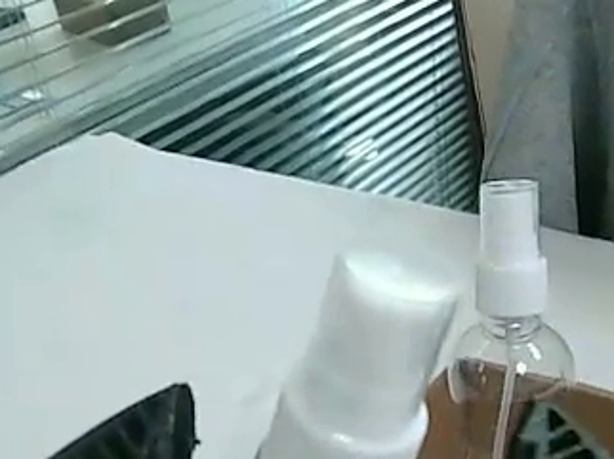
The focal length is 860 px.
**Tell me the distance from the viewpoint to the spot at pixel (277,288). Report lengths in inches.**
23.5 inches

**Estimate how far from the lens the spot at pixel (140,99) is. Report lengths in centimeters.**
103.4 centimeters

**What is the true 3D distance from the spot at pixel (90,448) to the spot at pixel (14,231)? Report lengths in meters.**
0.658 meters

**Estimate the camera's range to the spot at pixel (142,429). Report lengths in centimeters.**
11.6 centimeters

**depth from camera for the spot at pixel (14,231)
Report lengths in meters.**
0.725 meters

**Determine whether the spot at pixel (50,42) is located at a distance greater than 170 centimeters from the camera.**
no

